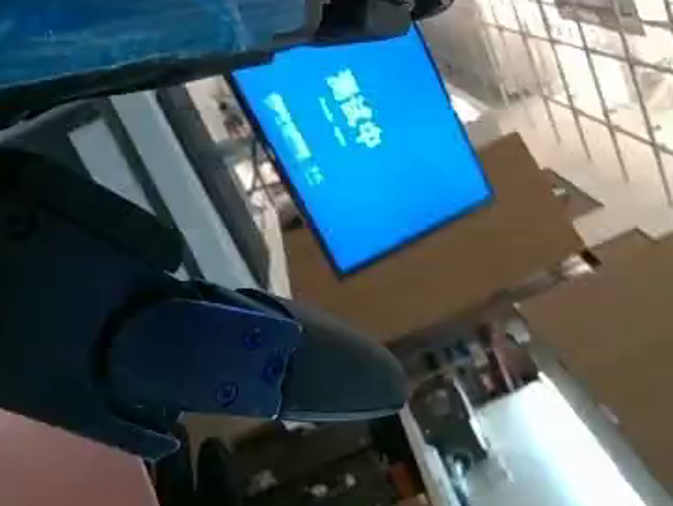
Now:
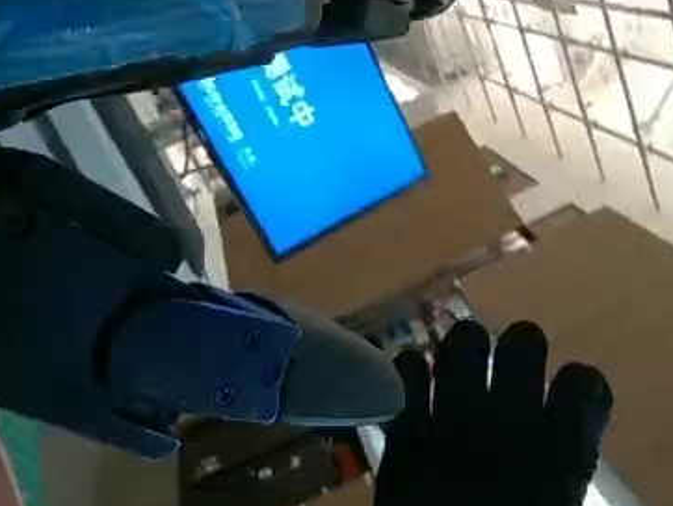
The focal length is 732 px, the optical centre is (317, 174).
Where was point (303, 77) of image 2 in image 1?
[371, 98]
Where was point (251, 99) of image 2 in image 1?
[320, 119]
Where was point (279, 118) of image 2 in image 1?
[346, 138]
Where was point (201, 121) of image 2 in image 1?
[270, 140]
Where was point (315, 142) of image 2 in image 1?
[381, 162]
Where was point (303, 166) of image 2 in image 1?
[369, 185]
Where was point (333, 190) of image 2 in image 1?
[398, 210]
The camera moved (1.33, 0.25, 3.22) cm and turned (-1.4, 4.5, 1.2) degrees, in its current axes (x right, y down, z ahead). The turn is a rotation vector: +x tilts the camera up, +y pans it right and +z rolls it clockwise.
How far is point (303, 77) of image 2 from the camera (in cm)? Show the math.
Match in image 1: (371, 98)
Lens distortion: small
With the camera's turn undone = (371, 98) rotated by (1.4, -4.5, -1.2) degrees = (312, 80)
Parallax in x = 312 - 303 = 9 px, too small to triangulate
Depth by eye ≈ 131.9 cm
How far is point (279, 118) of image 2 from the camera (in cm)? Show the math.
Match in image 1: (346, 138)
Lens distortion: small
With the camera's turn undone = (346, 138) rotated by (1.4, -4.5, -1.2) degrees = (288, 120)
Parallax in x = 288 - 279 = 9 px, too small to triangulate
Depth by eye ≈ 131.6 cm
